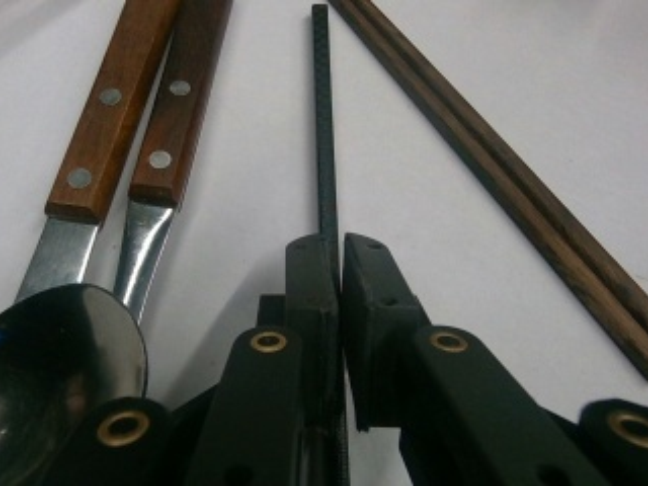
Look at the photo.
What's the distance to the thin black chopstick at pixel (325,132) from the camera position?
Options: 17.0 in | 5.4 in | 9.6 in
5.4 in

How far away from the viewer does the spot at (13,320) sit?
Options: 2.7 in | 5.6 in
2.7 in

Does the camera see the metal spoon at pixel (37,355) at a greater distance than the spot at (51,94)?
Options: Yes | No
No

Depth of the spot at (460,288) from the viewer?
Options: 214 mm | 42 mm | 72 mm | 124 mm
124 mm

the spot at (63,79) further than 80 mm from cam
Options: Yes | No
Yes

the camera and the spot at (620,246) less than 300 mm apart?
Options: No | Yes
Yes

